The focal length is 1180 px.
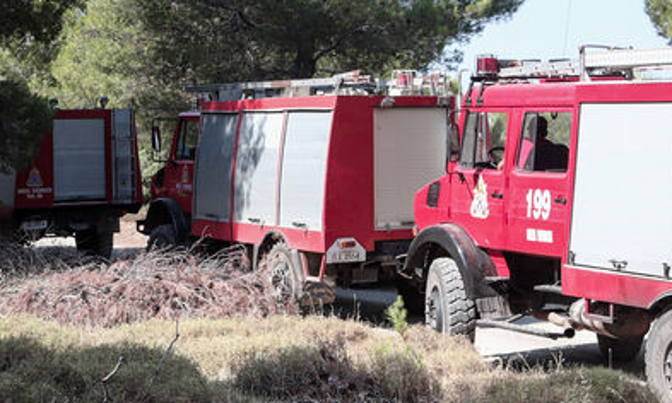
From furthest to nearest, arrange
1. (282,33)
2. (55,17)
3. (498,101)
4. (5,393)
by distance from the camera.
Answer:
(282,33), (55,17), (498,101), (5,393)

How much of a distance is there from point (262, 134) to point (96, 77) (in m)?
11.0

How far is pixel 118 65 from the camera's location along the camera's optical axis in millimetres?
23999

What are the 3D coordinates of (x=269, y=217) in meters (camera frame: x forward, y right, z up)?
(14.57, -0.81, -0.20)

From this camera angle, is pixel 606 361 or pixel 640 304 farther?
pixel 606 361

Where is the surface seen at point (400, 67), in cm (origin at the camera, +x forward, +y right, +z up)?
(2510, 140, 287)

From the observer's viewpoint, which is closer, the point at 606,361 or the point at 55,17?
the point at 606,361

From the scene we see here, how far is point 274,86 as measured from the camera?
14.9m

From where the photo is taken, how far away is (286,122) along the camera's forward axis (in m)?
14.3

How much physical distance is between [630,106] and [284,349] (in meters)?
3.36

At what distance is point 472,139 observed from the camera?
11493 mm

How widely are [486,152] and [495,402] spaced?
4068mm

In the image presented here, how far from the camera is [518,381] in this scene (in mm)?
8310

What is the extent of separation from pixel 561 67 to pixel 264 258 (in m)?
5.36

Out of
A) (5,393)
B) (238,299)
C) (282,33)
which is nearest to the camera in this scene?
(5,393)

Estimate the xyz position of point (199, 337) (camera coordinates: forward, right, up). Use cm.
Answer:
(1112, -127, -127)

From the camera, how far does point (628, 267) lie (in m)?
9.02

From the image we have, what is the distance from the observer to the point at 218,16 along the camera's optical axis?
74.7 ft

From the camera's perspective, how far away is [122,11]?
75.2 feet

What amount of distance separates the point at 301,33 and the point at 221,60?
220 cm

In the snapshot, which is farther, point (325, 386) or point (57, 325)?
point (57, 325)

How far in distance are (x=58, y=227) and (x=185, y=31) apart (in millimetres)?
5462

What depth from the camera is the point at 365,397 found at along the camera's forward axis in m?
8.54
